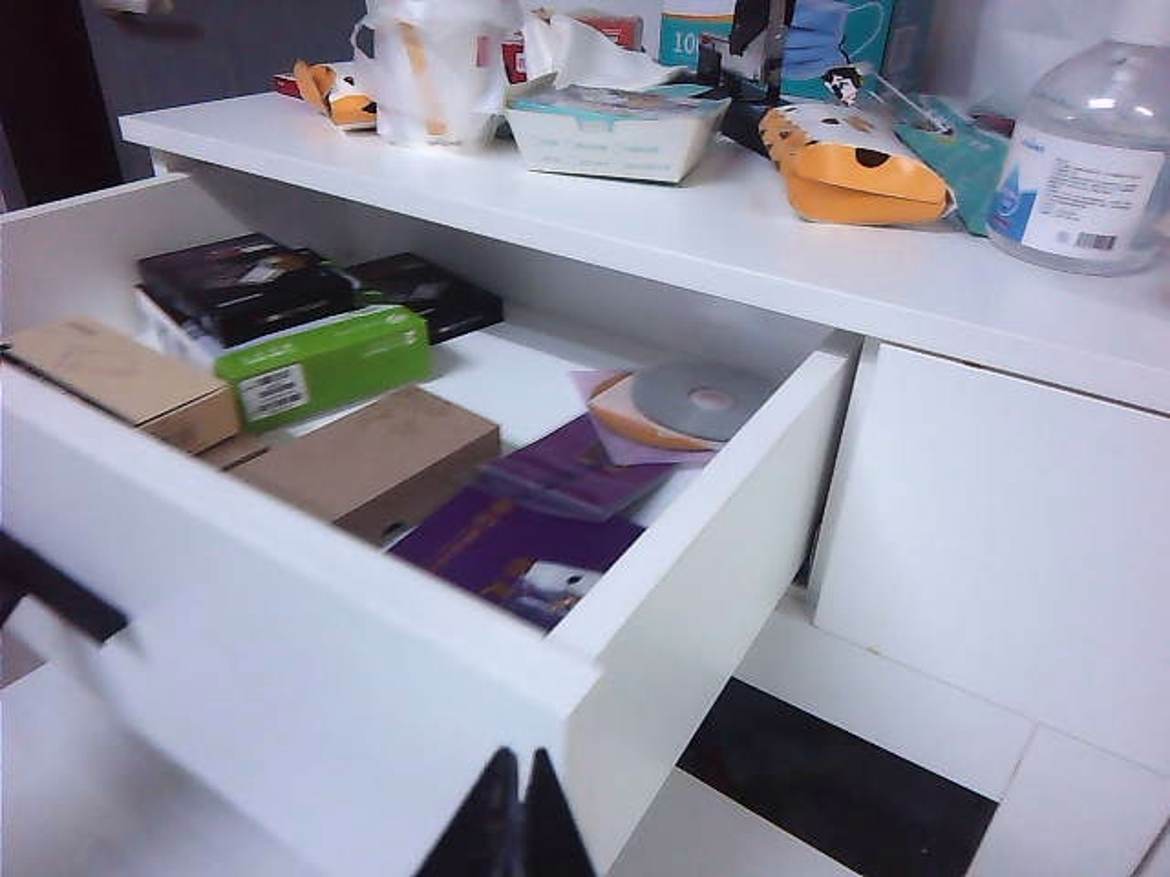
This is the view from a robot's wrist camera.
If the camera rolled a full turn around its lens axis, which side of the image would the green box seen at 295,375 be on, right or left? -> left
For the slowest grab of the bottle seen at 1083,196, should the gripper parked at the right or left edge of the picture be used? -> left
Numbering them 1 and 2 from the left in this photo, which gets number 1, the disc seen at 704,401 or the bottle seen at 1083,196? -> the disc
